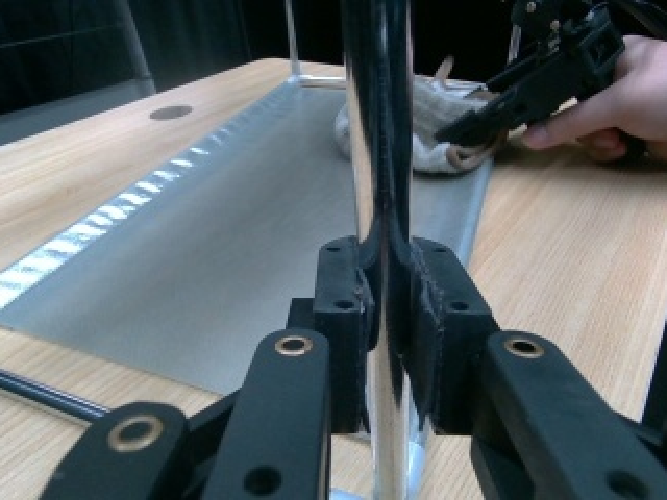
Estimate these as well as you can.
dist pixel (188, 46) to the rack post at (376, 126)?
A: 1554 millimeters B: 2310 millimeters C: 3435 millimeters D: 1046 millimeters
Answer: B
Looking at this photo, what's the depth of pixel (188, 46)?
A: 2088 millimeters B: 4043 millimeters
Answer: A
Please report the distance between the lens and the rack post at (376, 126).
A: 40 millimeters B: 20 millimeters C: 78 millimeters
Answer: C
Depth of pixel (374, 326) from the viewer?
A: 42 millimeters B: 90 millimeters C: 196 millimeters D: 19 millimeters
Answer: B
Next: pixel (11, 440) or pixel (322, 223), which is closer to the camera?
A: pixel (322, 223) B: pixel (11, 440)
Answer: B
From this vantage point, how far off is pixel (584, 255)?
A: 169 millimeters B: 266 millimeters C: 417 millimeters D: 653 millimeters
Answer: B
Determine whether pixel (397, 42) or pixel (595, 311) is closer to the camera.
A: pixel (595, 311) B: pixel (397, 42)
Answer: B
